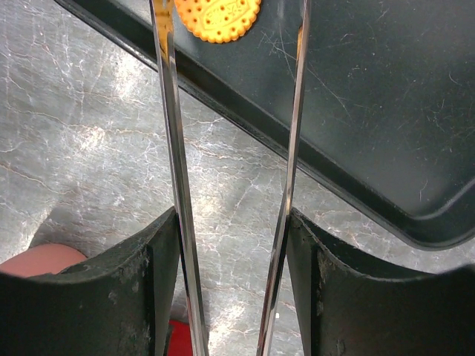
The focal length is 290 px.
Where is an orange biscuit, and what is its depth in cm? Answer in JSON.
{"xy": [217, 16], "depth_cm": 16.9}
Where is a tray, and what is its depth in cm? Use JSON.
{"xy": [371, 111], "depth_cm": 19.9}
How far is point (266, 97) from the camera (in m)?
0.193
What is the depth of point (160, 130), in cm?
19.9
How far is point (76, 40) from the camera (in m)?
0.176
